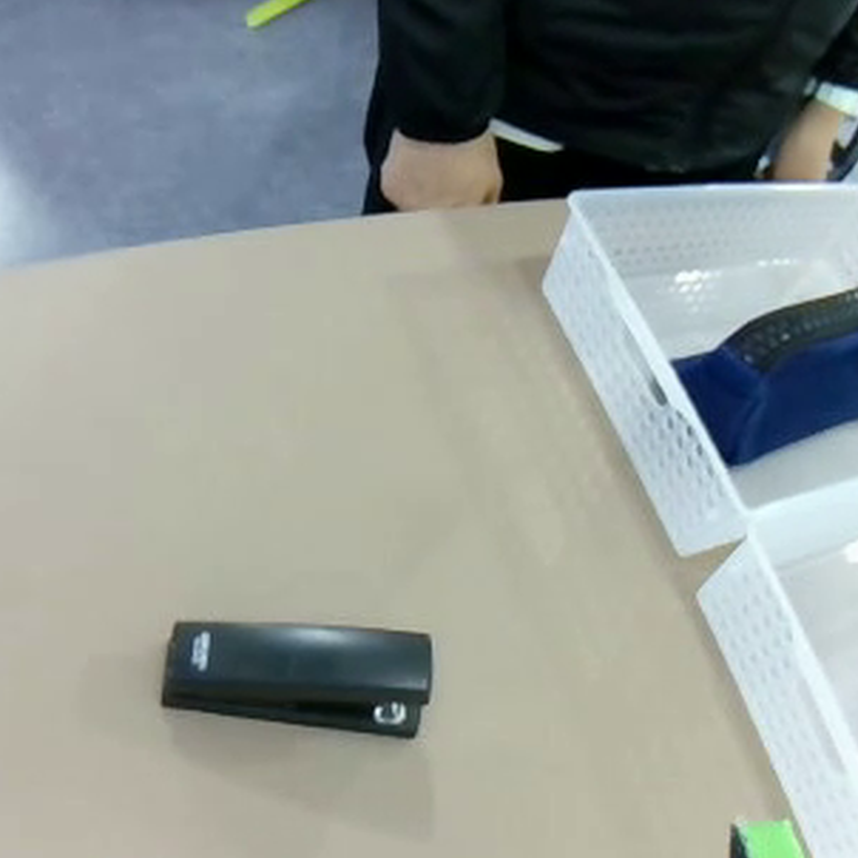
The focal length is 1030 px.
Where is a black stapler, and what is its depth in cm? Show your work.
Location: (313, 677)
Edge pixels: (169, 655), (429, 688)
Apparent size = sqrt((429 - 169)**2 + (688 - 655)**2) = 262 px
Real size ~ 11.0 cm
Depth = focal length * real size / apparent size = 1030 * 11.0 / 262 = 43.2 cm
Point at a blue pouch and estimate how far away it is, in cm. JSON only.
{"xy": [825, 365], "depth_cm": 56.8}
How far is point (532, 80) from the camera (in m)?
0.710
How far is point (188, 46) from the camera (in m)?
1.918
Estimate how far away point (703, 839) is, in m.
0.495
